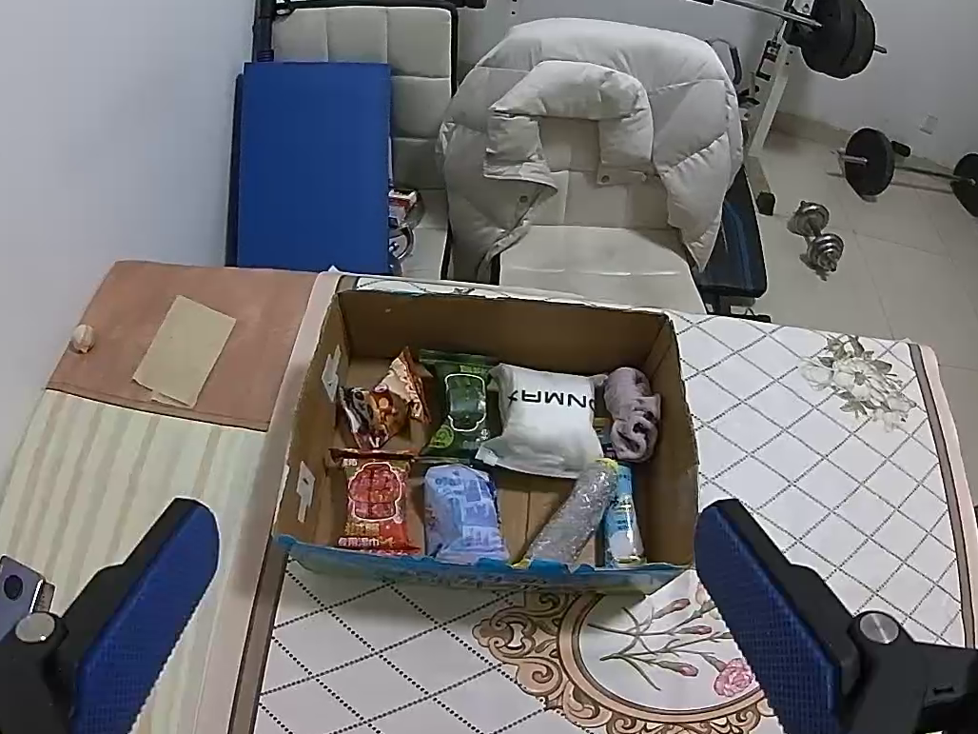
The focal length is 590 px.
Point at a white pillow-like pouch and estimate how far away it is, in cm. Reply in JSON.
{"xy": [544, 425], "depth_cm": 52.5}
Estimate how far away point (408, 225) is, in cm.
116.5
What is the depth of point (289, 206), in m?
1.034
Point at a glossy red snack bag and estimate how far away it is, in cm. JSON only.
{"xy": [378, 504], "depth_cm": 49.8}
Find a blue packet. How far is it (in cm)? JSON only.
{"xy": [462, 514], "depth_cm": 48.8}
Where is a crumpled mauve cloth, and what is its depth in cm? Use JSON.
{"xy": [629, 414], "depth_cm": 53.3}
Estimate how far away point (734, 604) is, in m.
0.091
